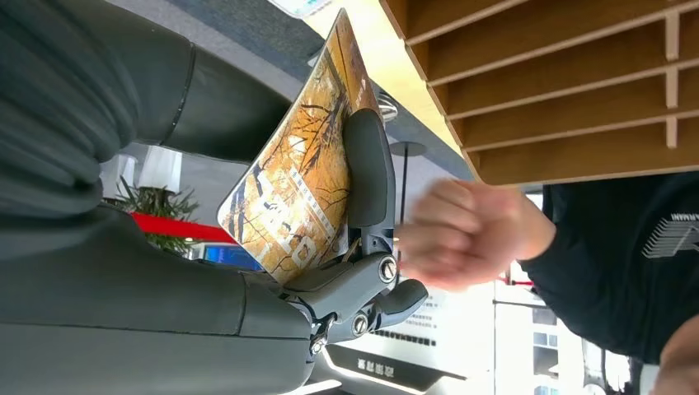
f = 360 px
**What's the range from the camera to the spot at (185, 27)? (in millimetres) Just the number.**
1514

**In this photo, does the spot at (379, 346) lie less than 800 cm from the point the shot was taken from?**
yes

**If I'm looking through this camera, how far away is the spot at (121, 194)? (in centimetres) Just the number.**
291

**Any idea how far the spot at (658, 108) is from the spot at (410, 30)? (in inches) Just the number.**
5

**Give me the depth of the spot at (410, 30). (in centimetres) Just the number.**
17

